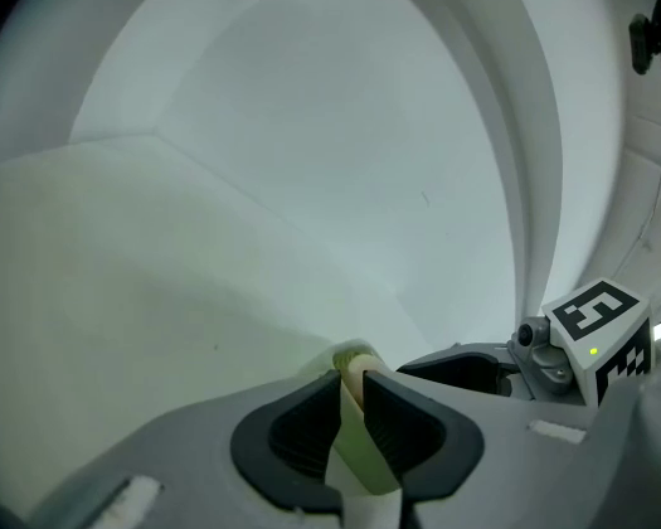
farther object (the point at (219,309) | the point at (333,294)): The point at (333,294)
distance camera to the point at (290,260): 30 cm
more distant of the point at (377,139) / the point at (322,106): The point at (377,139)
measured depth of the point at (233,147): 31 cm
the point at (379,108) depth: 32 cm
